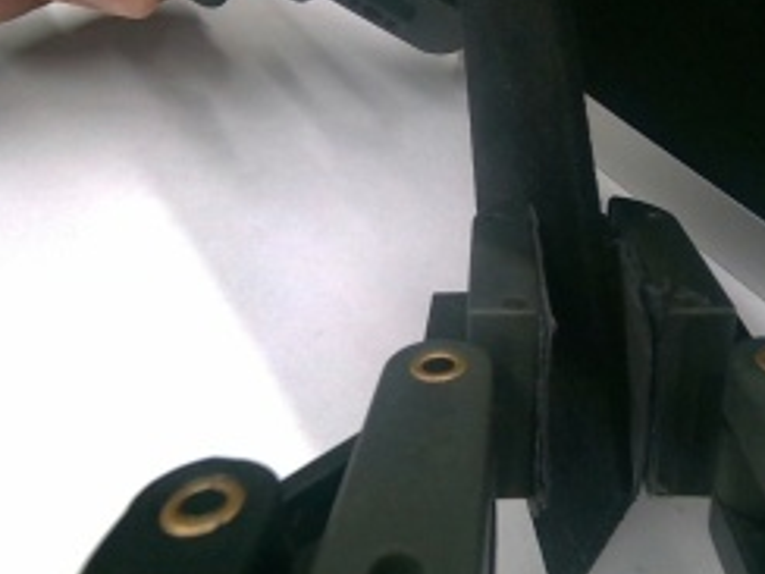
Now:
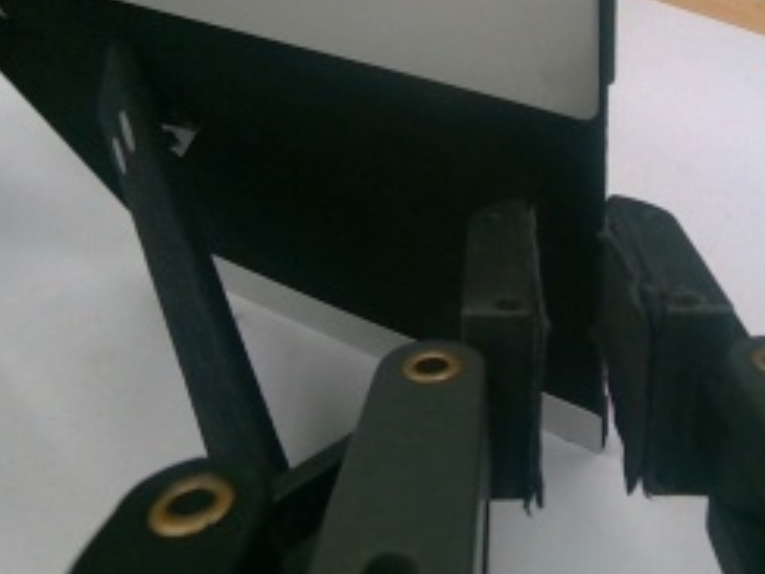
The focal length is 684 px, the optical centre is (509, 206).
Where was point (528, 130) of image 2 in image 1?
moved
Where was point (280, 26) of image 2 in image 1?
out of view
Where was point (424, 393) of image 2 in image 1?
on the gripper
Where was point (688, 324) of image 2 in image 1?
on the gripper
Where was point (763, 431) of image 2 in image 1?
on the gripper
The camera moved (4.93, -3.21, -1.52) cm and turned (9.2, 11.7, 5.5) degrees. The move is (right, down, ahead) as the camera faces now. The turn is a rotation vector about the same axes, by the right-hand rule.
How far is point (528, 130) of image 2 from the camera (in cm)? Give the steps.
In image 1: it moved, so can't triangulate
Depth by eye ≈ 9.2 cm
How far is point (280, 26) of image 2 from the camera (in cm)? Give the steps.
In image 1: out of view, so can't triangulate
Depth by eye ≈ 9.4 cm
